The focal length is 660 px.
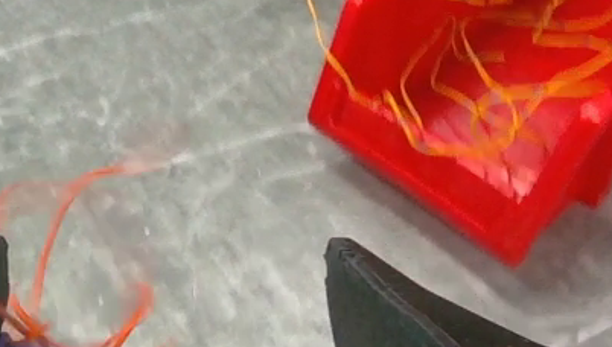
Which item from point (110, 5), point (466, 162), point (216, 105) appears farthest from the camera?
point (110, 5)

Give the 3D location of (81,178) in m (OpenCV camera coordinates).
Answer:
(-0.134, 0.003, 0.380)

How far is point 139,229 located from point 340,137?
0.12 m

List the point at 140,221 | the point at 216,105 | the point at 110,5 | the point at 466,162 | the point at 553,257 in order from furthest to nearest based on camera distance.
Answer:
the point at 110,5 → the point at 216,105 → the point at 140,221 → the point at 553,257 → the point at 466,162

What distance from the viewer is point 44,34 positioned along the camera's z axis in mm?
468

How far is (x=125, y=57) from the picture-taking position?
0.43 metres

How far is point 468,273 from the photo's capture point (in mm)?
305

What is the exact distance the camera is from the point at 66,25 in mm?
468

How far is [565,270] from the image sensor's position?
0.981 ft

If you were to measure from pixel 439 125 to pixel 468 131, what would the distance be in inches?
0.55

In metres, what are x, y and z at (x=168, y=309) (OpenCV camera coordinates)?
(-0.069, 0.067, 0.321)

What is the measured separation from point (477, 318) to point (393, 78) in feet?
0.82

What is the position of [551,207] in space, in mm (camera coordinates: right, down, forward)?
(89, 13, 262)

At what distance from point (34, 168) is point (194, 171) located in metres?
0.11

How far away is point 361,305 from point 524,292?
0.19 meters

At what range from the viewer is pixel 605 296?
29.0cm

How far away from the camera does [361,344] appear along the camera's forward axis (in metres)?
0.12

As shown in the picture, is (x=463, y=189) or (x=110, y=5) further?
(x=110, y=5)

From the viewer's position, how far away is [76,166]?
0.39 metres

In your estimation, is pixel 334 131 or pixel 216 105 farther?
pixel 216 105

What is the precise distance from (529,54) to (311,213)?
5.43 inches

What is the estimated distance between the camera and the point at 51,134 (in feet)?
1.33
